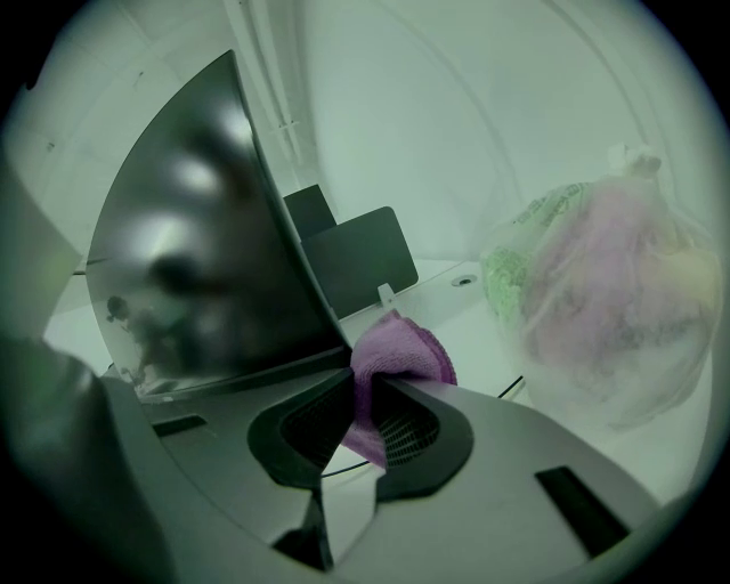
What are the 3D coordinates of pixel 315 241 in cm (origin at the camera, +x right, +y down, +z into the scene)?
(-13.6, -12.8, 46.1)

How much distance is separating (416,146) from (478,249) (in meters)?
0.470

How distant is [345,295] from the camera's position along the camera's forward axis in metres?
0.502

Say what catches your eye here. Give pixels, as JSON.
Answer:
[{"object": "cloth", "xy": [400, 354]}, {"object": "monitor", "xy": [205, 274]}, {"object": "bag", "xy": [605, 308]}]

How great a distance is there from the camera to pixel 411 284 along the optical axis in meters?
0.510

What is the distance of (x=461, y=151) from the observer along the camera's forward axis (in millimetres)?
401

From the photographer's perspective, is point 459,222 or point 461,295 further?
point 459,222

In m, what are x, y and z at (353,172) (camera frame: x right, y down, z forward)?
(-0.100, -1.034, 1.390)

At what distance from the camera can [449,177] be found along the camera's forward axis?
502 mm

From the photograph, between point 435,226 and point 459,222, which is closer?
point 459,222

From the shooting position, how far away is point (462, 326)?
28.2 cm

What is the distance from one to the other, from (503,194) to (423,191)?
1.248 feet

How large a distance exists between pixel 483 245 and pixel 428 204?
1.027ft

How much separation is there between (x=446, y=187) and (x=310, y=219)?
0.514m

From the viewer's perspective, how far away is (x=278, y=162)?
2.698m

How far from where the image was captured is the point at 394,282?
0.505 meters

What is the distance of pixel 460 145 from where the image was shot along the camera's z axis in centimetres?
39.1

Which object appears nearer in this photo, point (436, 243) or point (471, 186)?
point (471, 186)
